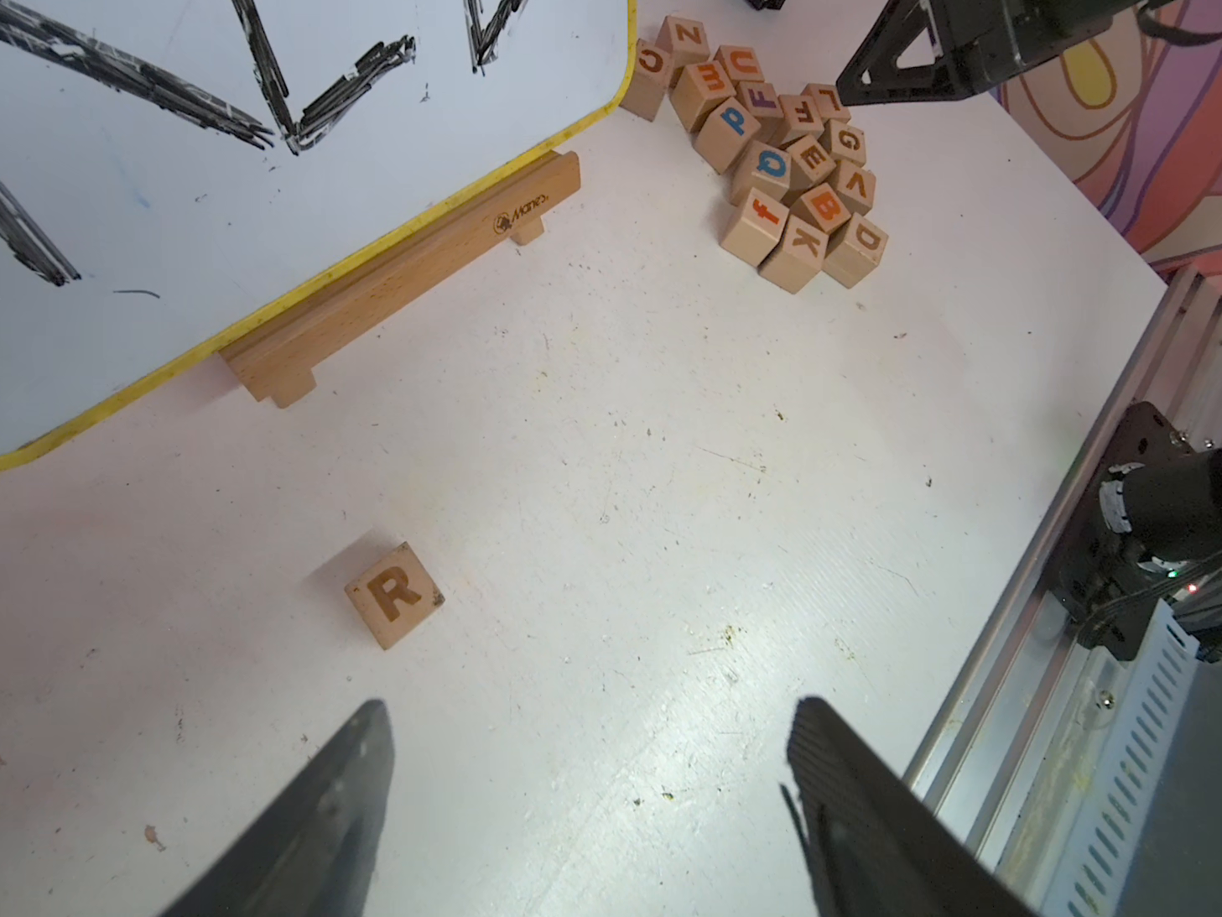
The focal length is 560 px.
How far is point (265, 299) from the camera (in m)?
0.232
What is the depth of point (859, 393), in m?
0.379
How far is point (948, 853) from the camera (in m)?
0.063
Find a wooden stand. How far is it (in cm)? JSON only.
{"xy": [412, 285], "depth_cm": 26.0}
